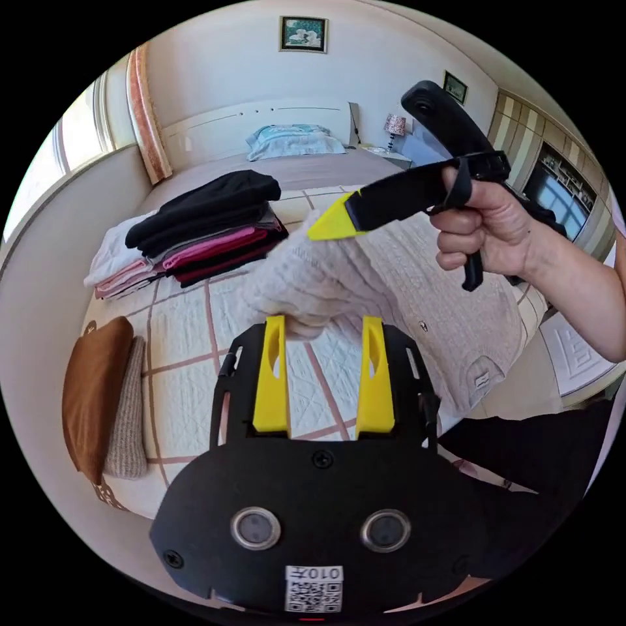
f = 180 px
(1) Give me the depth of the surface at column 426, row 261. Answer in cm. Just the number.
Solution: 48.1
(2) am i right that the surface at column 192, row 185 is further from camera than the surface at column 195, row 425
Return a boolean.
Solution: true
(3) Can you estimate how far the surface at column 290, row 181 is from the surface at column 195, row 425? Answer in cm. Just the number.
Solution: 104.7
